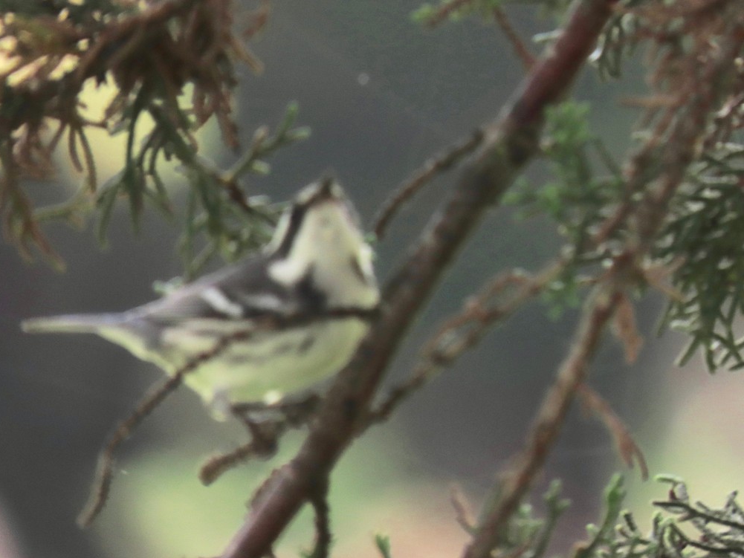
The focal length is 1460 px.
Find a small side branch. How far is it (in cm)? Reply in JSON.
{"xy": [422, 180], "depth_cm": 44.3}
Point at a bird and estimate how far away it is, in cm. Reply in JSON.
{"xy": [254, 307], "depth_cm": 46.6}
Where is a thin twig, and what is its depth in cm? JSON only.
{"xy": [475, 331], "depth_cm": 36.8}
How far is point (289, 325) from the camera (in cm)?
42.9
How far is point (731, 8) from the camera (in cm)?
42.0
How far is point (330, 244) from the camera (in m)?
0.467
